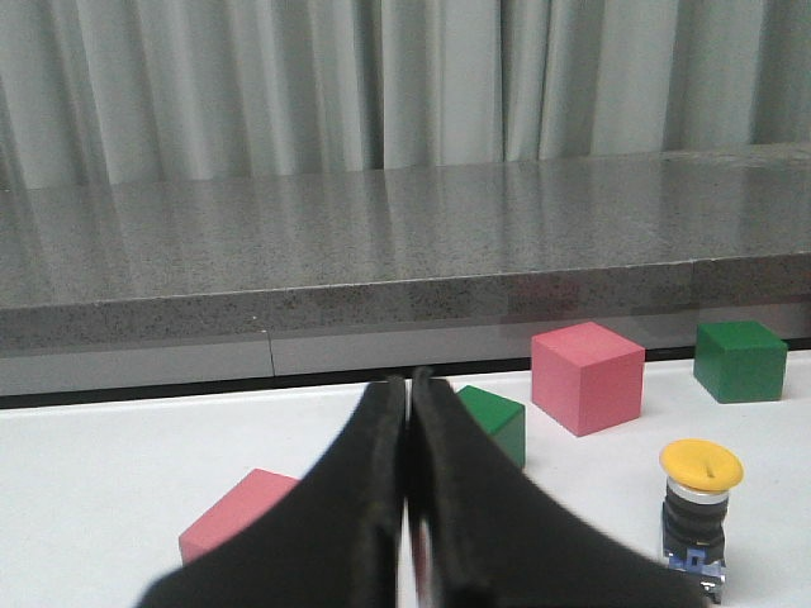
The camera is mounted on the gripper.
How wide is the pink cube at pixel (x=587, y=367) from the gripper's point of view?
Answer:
Probably around 81mm.
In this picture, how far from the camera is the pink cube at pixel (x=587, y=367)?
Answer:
Around 448mm.
